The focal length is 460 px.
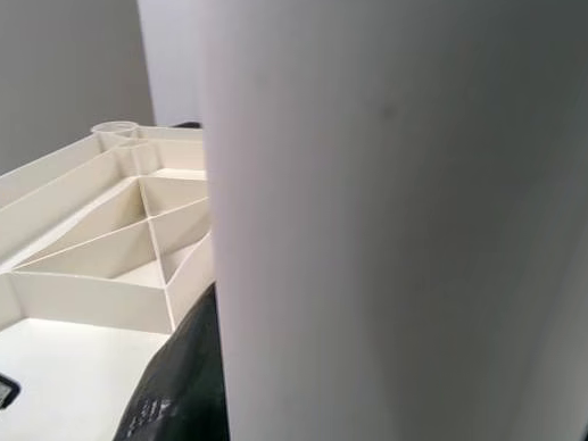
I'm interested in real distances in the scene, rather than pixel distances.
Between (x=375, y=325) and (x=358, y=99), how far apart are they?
0.03 m

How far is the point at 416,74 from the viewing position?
0.04 m

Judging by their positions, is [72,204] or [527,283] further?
[72,204]

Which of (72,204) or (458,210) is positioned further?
(72,204)

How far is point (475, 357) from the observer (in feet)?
0.17

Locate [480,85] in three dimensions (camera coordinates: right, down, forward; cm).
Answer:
(1.7, -1.2, 4.2)

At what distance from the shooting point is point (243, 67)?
0.05 meters

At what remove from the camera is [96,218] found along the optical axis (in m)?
0.31

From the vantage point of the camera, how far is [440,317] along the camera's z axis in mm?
51

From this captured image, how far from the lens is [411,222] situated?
48 mm

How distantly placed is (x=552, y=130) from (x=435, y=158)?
0.01 m

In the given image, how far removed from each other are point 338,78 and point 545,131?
0.02m

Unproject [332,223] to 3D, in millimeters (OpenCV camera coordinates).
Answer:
(4, 0, 49)

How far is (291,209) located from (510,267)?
2.4 centimetres

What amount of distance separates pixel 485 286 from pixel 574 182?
0.01 m

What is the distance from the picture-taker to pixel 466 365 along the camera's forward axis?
0.05 metres

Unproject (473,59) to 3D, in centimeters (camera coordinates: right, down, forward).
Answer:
(1.6, -1.5, 4.2)

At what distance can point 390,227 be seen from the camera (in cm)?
4.8

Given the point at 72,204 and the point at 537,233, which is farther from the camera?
the point at 72,204

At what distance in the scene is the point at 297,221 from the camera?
0.05 metres
